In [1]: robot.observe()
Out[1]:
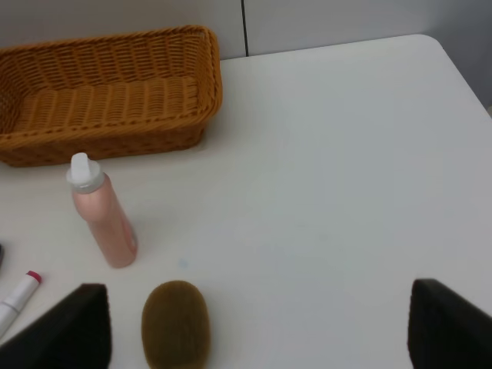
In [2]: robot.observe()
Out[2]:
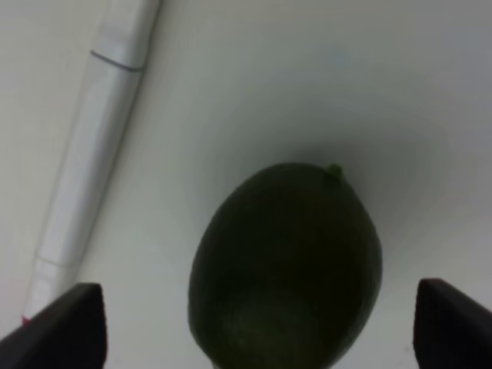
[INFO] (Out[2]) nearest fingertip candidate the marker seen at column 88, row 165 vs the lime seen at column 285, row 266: the lime
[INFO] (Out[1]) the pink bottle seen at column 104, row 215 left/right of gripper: left
